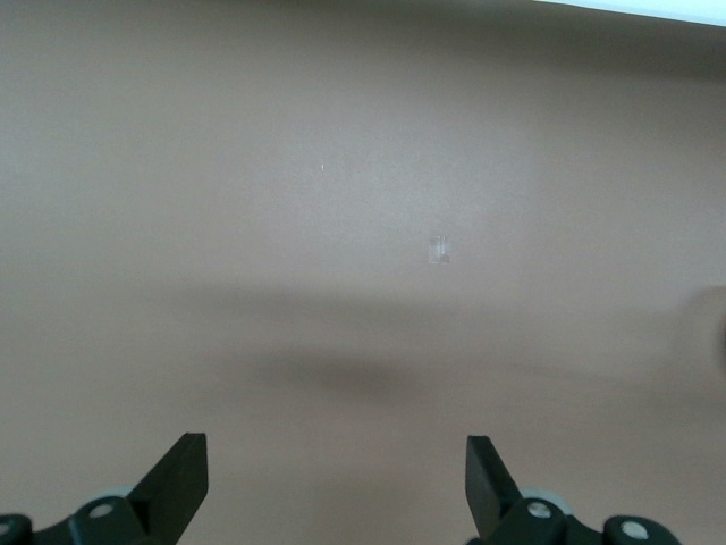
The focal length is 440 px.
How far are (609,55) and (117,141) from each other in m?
0.549

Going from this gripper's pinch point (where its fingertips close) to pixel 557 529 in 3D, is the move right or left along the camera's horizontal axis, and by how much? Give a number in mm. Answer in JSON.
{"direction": "right", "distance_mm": 53}

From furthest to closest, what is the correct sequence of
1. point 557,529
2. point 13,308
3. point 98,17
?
point 13,308 → point 98,17 → point 557,529

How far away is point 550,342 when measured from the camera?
508 mm

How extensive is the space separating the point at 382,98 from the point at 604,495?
0.535m

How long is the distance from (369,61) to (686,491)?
0.626 meters

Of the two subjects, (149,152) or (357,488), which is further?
(357,488)

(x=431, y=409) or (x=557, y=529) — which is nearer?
(x=557, y=529)

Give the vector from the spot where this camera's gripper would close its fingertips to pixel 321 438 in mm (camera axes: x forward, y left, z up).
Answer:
(354, 43, -128)

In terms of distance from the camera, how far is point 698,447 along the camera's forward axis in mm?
522

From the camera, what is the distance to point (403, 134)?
48.4 cm

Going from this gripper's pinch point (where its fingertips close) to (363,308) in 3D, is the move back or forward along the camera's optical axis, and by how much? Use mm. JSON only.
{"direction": "forward", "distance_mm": 339}

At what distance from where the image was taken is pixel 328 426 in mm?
517

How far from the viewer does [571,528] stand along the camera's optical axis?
10.0 centimetres

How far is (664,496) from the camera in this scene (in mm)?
528

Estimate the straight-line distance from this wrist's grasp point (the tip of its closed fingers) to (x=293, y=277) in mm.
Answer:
348

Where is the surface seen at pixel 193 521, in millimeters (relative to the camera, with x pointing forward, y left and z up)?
(528, 210, -296)

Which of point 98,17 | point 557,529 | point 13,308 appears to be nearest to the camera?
point 557,529

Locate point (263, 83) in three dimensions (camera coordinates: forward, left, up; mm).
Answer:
(477, 112, 211)

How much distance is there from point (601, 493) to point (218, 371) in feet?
1.579

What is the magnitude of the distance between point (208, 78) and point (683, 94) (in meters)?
0.522

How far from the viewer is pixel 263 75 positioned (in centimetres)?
47.6

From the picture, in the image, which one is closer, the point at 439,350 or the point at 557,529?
the point at 557,529

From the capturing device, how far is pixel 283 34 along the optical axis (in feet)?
1.548

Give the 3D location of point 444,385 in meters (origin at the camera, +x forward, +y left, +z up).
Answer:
(0.512, -0.090, -0.126)

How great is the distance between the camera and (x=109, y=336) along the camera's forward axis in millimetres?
505

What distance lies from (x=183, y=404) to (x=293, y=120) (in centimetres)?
35.0
